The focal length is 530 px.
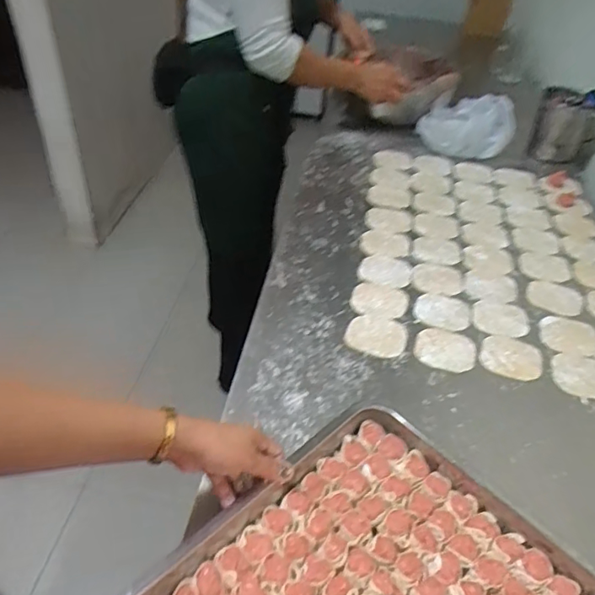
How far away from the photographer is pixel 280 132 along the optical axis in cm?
134.9

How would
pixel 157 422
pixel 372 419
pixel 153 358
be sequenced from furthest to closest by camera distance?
pixel 153 358 > pixel 372 419 > pixel 157 422

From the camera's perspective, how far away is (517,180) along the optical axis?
109.8cm

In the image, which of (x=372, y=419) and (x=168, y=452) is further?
(x=372, y=419)

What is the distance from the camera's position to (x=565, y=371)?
720 mm

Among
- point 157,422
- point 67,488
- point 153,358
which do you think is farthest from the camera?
point 153,358

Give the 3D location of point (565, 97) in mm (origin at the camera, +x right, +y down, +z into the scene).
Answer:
(569, -424, 1119)

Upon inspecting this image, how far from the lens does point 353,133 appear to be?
1.20 m

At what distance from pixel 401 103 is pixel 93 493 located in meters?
1.21

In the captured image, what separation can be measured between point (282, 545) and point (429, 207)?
2.296 ft

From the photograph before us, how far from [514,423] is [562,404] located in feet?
0.27

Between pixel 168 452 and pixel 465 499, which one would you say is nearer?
pixel 168 452

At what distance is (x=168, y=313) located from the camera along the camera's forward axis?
6.823ft

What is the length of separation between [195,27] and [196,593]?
104.8 centimetres

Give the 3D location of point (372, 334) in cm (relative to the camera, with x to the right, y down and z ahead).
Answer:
(10.6, 5.2, 74.8)

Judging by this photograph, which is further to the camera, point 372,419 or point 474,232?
point 474,232

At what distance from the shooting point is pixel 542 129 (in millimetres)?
1168

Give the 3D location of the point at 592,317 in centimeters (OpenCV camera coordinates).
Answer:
(45.4, 3.0, 81.2)

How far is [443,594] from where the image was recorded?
478 millimetres

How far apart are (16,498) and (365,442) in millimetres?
1055

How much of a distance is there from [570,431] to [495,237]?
40.5 centimetres

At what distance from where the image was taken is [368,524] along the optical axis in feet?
1.70

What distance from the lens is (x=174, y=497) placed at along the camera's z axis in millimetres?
1416
